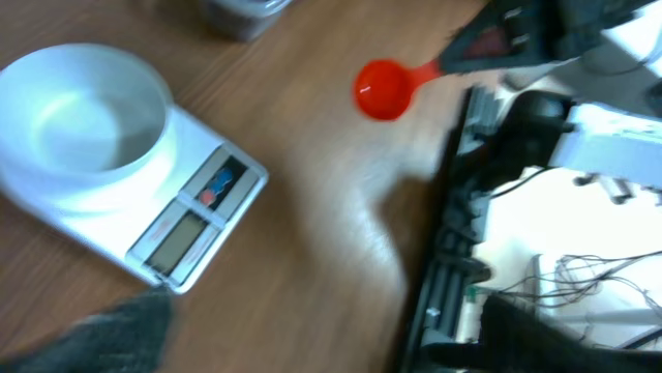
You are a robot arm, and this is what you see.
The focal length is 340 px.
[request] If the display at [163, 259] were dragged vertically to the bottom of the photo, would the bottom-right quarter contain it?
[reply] No.
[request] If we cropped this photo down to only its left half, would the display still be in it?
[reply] Yes.
